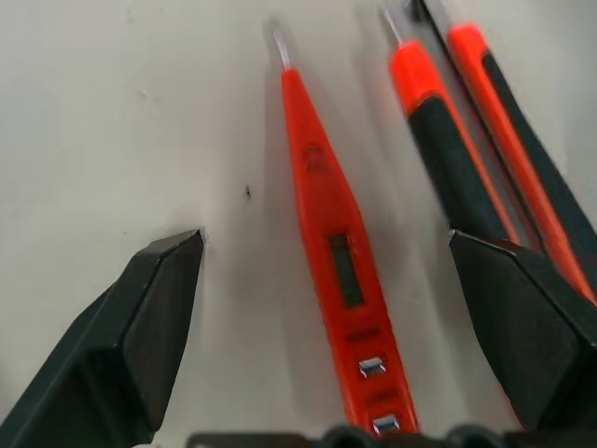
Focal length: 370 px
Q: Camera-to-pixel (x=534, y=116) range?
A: ~11.5 cm
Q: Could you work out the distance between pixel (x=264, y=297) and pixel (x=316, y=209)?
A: ~2.7 cm
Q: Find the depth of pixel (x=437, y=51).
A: ~11.6 cm
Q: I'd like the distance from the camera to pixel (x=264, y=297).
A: ~9.8 cm
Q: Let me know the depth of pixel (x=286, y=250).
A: ~10.1 cm
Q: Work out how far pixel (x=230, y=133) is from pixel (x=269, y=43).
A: ~3.2 cm
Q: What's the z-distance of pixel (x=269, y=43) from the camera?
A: ~11.2 cm
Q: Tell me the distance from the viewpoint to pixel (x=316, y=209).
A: ~9.9 cm
